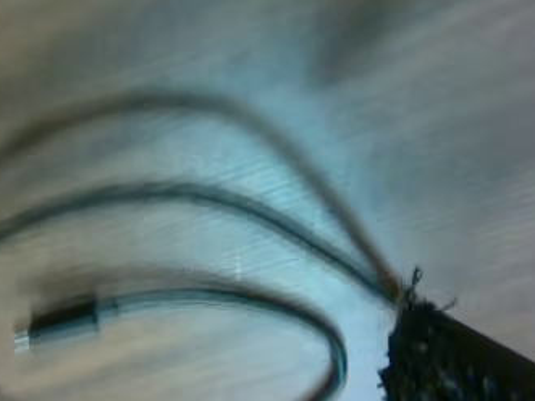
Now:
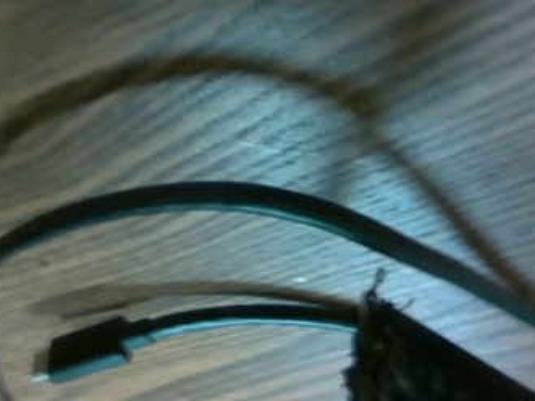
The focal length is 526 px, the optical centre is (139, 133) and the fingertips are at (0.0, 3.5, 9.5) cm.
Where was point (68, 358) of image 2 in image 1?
[49, 322]
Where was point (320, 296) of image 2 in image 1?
[255, 286]
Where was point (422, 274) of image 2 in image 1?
[330, 273]
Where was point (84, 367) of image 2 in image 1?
[61, 331]
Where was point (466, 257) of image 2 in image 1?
[360, 264]
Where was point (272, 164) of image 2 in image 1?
[227, 176]
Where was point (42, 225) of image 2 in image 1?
[45, 211]
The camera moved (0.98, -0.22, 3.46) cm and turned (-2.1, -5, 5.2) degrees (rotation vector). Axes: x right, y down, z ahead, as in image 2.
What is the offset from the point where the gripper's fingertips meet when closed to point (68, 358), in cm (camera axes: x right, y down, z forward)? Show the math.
Match in image 1: (49, 322)
Lens distortion: small
Corrected for the turn = (49, 322) rotated by (2.1, 5, -5.2) degrees = (113, 304)
Parallax in y = 304 - 358 = -54 px
Pixels from centre = 304 - 133 = 171 px
Depth = (focal length * move down - pixels from centre * move ahead) / parallax = (526 * (-0.22) - 171 * 3.46) / (-54) = (-115.72 - 591.66) / (-54) = -707.38 / (-54) = 13.1 cm
Right of the camera = (x - centre x) * depth / focal length = (68 - 139) * 13.1 / 526 = -1.8 cm
Down from the camera = (y - centre y) * depth / focal length = (358 - 133) * 13.1 / 526 = 5.6 cm
Offset = (right, down, depth) - fingertips = (-1.8, 5.6, 13.1) - (0.0, 3.5, 9.5) = (-1.8, 2.1, 3.6) cm
If I closed now, would that point be between the fingertips? no
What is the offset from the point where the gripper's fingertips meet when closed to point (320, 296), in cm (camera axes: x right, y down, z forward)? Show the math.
Match in image 1: (255, 286)
Lens distortion: small
Corrected for the turn = (255, 286) rotated by (2.1, 5, -5.2) degrees = (316, 255)
Parallax in y = 255 - 296 = -41 px
Pixels from centre = 255 - 133 = 122 px
Depth = (focal length * move down - pixels from centre * move ahead) / parallax = (526 * (-0.22) - 122 * 3.46) / (-41) = (-115.72 - 422.12) / (-41) = -537.84 / (-41) = 13.1 cm
Right of the camera = (x - centre x) * depth / focal length = (320 - 139) * 13.1 / 526 = 4.5 cm
Down from the camera = (y - centre y) * depth / focal length = (296 - 133) * 13.1 / 526 = 4.1 cm
Offset = (right, down, depth) - fingertips = (4.5, 4.1, 13.1) - (0.0, 3.5, 9.5) = (4.5, 0.6, 3.6) cm
If I closed now, would that point be between the fingertips? no
